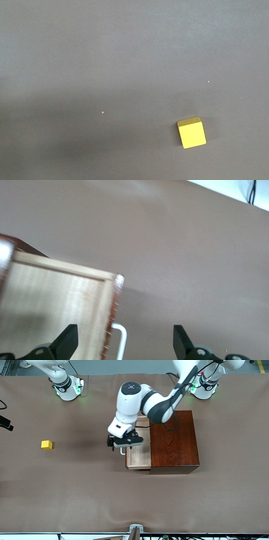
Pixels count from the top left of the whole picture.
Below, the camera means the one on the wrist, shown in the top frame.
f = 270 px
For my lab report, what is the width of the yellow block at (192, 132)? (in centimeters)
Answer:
5.2 centimetres
